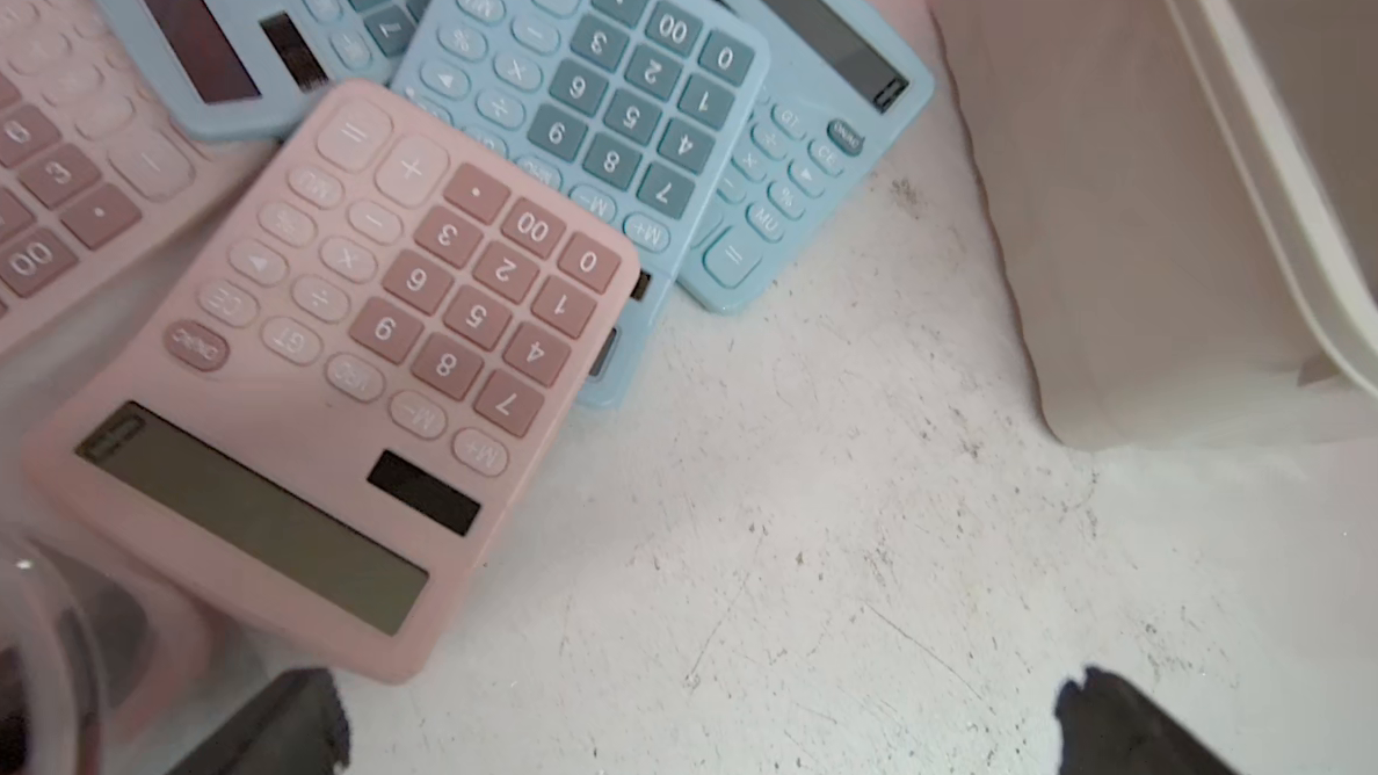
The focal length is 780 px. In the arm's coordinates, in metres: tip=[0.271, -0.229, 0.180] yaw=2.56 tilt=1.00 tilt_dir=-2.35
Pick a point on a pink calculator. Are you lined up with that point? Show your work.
Pink calculator: pixel (306, 446)
Spot straight below the gripper: (529, 730)
Error right in the image: about -0.073 m
Error up in the image: about 0.068 m
Image right, in the arm's axes = (cos(yaw), sin(yaw)) = (cos(2.56), sin(2.56)) = (-0.836, 0.549)
Image up, in the arm's axes = (-sin(yaw), cos(yaw)) = (-0.549, -0.836)
Move = error right * image right + error up * image up = -0.073 * (-0.836, 0.549) + 0.068 * (-0.549, -0.836) = (0.024, -0.097) m
Target = tip + move = (0.271, -0.229) + (0.024, -0.097) = (0.295, -0.326) m
Length of the move = sqrt(0.024^2 + (-0.097)^2) = 0.100 m
Lined up (within 0.02 m)? 0.100 >= 0.02, so no
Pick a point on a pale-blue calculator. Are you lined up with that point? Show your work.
Pale-blue calculator: pixel (840, 98)
Spot straight below the gripper: (529, 730)
Error right in the image: about 0.110 m
Error up in the image: about 0.231 m
Image right, in the arm's axes = (cos(yaw), sin(yaw)) = (cos(2.56), sin(2.56)) = (-0.836, 0.549)
Image up, in the arm's axes = (-sin(yaw), cos(yaw)) = (-0.549, -0.836)
Move = error right * image right + error up * image up = 0.110 * (-0.836, 0.549) + 0.231 * (-0.549, -0.836) = (-0.219, -0.133) m
Target = tip + move = (0.271, -0.229) + (-0.219, -0.133) = (0.052, -0.362) m
Length of the move = sqrt((-0.219)^2 + (-0.133)^2) = 0.256 m
Lined up (within 0.02 m)? 0.256 >= 0.02, so no
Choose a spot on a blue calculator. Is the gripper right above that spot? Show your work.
Blue calculator: pixel (577, 59)
Spot straight below the gripper: (529, 730)
Error right in the image: about -0.009 m (as if seen from straight overhead; perspective puts the point's pixel right of the landing spot)
Error up in the image: about 0.199 m
Image right, in the arm's axes = (cos(yaw), sin(yaw)) = (cos(2.56), sin(2.56)) = (-0.836, 0.549)
Image up, in the arm's axes = (-sin(yaw), cos(yaw)) = (-0.549, -0.836)
Move = error right * image right + error up * image up = -0.009 * (-0.836, 0.549) + 0.199 * (-0.549, -0.836) = (-0.102, -0.171) m
Target = tip + move = (0.271, -0.229) + (-0.102, -0.171) = (0.169, -0.400) m
Length of the move = sqrt((-0.102)^2 + (-0.171)^2) = 0.199 m
Lined up (within 0.02 m)? 0.199 >= 0.02, so no
